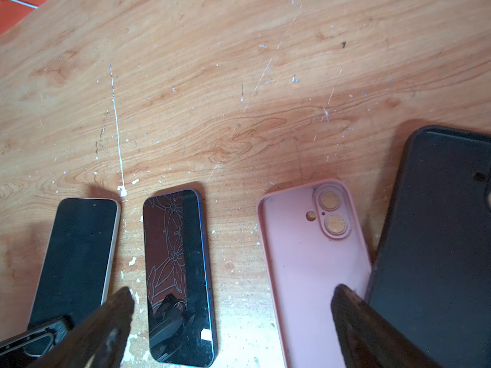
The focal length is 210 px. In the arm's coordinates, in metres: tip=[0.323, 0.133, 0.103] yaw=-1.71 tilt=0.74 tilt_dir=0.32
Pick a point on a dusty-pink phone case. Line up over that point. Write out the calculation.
Dusty-pink phone case: at (315, 259)
Where the gripper would land: (274, 263)
Gap right in the picture: about 0.032 m
Gap up in the picture: about 0.004 m
Picture right, in the arm's axes = (cos(yaw), sin(yaw)) = (cos(-1.71), sin(-1.71)) = (-0.139, -0.990)
Picture up, in the arm's axes = (-sin(yaw), cos(yaw)) = (0.990, -0.139)
Move = gap right * picture right + gap up * picture up = 0.032 * (-0.139, -0.990) + 0.004 * (0.990, -0.139) = (0.000, -0.032) m
Target = tip + move = (0.323, 0.133) + (0.000, -0.032) = (0.323, 0.101) m
Length of the move = sqrt(0.000^2 + (-0.032)^2) = 0.032 m
Lined up before the move (within 0.02 m)? 0.032 >= 0.02, so no
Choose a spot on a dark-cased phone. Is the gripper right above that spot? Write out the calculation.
Dark-cased phone: at (182, 331)
Where the gripper would land: (274, 263)
Gap right in the picture: about -0.087 m
Gap up in the picture: about -0.062 m
Picture right, in the arm's axes = (cos(yaw), sin(yaw)) = (cos(-1.71), sin(-1.71)) = (-0.139, -0.990)
Picture up, in the arm's axes = (-sin(yaw), cos(yaw)) = (0.990, -0.139)
Move = gap right * picture right + gap up * picture up = -0.087 * (-0.139, -0.990) + (-0.062) * (0.990, -0.139) = (-0.049, 0.095) m
Target = tip + move = (0.323, 0.133) + (-0.049, 0.095) = (0.274, 0.228) m
Length of the move = sqrt((-0.049)^2 + 0.095^2) = 0.107 m
Lined up (within 0.02 m)? 0.107 >= 0.02, so no
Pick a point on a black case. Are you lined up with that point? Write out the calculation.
Black case: at (450, 286)
Where the gripper would land: (274, 263)
Gap right in the picture: about 0.113 m
Gap up in the picture: about -0.005 m
Picture right, in the arm's axes = (cos(yaw), sin(yaw)) = (cos(-1.71), sin(-1.71)) = (-0.139, -0.990)
Picture up, in the arm's axes = (-sin(yaw), cos(yaw)) = (0.990, -0.139)
Move = gap right * picture right + gap up * picture up = 0.113 * (-0.139, -0.990) + (-0.005) * (0.990, -0.139) = (-0.021, -0.111) m
Target = tip + move = (0.323, 0.133) + (-0.021, -0.111) = (0.302, 0.022) m
Length of the move = sqrt((-0.021)^2 + (-0.111)^2) = 0.113 m
Lined up (within 0.02 m)? 0.113 >= 0.02, so no
